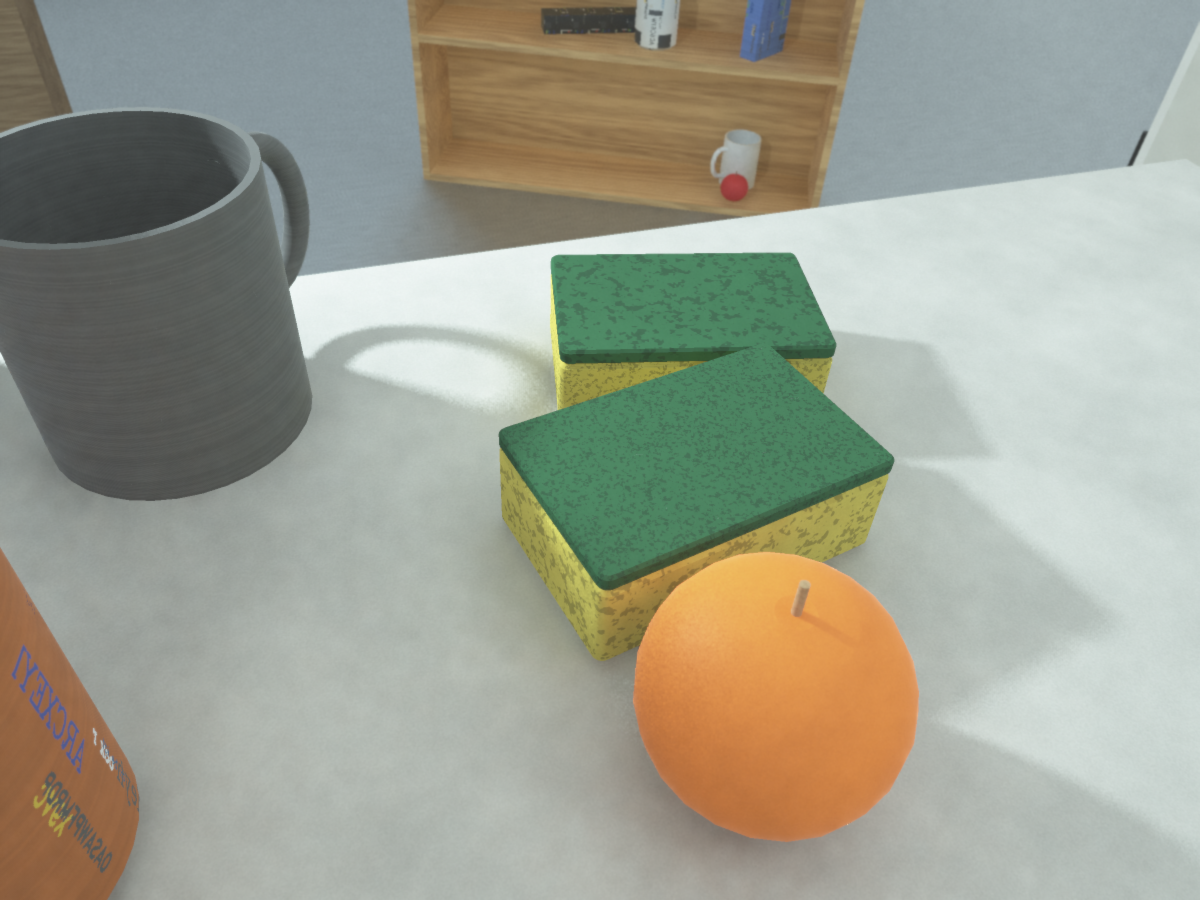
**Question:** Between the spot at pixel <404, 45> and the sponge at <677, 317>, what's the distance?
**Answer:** Approx. 2660 mm

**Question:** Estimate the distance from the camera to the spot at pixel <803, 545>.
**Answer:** Approx. 289 mm

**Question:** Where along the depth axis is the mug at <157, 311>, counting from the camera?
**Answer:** Approx. 268 mm

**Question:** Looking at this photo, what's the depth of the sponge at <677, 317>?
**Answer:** Approx. 343 mm

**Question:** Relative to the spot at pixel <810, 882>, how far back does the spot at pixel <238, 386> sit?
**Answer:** Approx. 71 mm

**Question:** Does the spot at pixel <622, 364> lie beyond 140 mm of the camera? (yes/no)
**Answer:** Yes

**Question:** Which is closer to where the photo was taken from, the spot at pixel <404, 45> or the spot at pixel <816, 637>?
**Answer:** The spot at pixel <816, 637>

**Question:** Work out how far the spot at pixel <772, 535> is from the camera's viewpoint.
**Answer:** Approx. 275 mm

